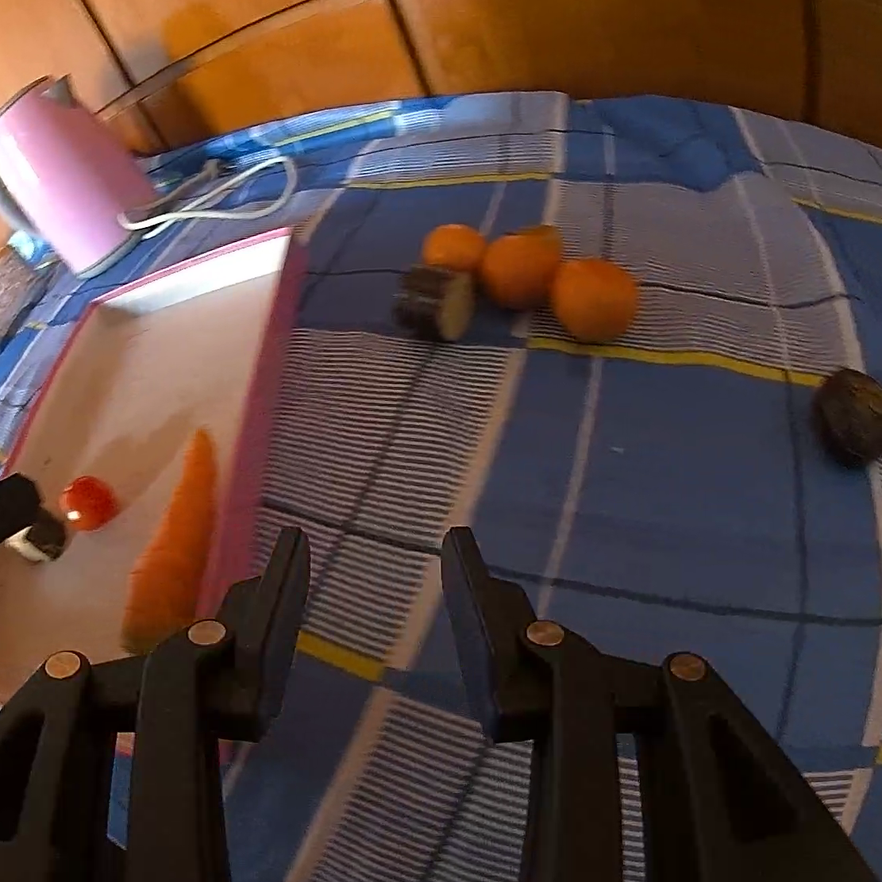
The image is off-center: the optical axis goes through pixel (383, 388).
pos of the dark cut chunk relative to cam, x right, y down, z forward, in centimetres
(2.9, -4.8, 21.5)
